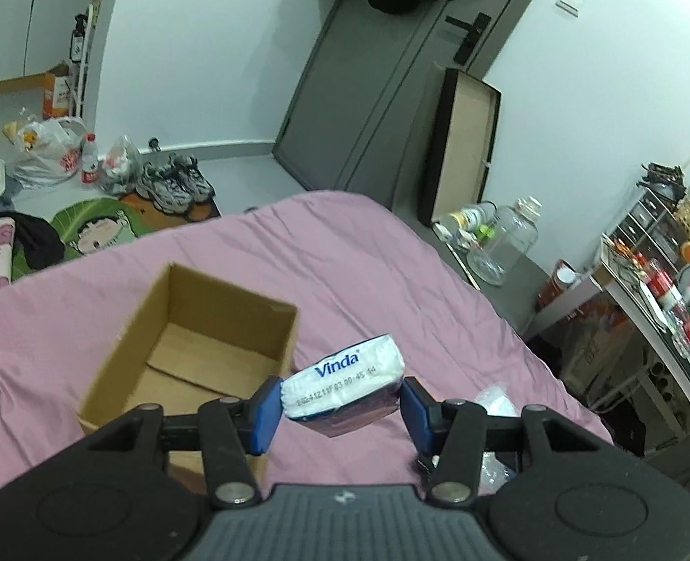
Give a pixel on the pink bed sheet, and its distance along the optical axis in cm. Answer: (x=347, y=263), 60.5 centimetres
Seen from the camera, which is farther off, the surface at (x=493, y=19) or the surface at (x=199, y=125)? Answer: surface at (x=199, y=125)
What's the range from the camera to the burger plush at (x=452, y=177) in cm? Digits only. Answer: not in the image
